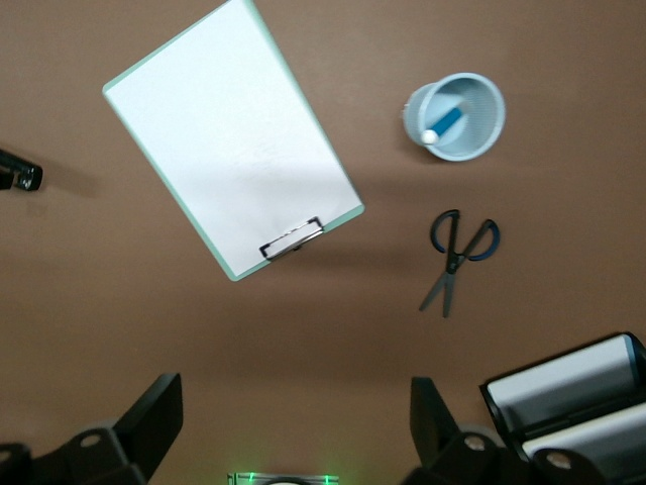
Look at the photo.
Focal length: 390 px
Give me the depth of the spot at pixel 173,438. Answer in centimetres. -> It's 14.3 centimetres away.
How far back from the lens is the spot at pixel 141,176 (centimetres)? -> The spot at pixel 141,176 sits about 53.3 centimetres away.
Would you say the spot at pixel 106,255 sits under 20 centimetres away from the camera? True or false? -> false
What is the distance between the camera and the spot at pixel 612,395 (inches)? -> Roughly 23.1 inches.
